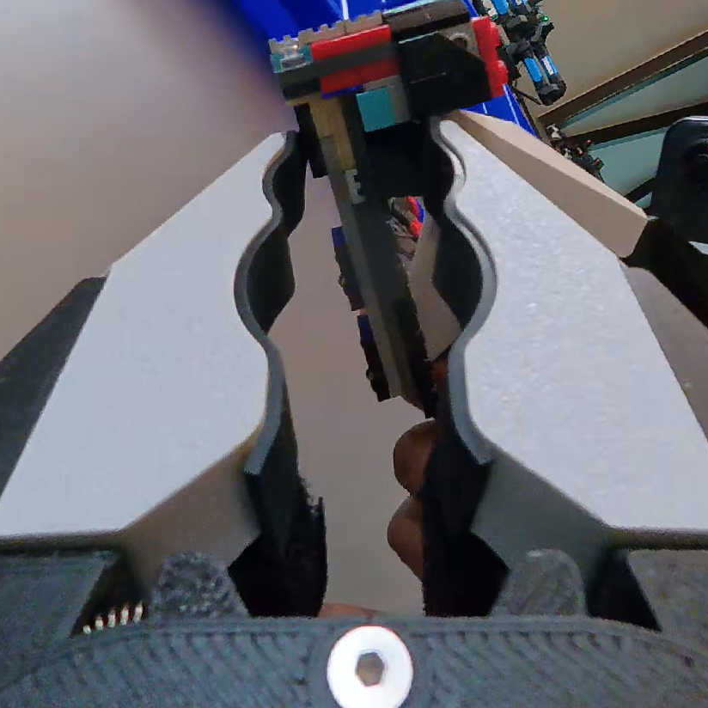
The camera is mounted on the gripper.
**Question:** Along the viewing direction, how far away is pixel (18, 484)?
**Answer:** ~7.3 cm.

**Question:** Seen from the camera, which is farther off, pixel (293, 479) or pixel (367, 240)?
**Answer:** Pixel (367, 240).

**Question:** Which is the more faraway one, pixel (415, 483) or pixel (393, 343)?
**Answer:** Pixel (415, 483).

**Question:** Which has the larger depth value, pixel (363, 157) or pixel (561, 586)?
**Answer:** Pixel (363, 157).

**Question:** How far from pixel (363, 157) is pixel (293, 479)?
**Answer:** ~7.2 cm.

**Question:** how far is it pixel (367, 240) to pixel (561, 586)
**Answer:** ~9.4 cm.

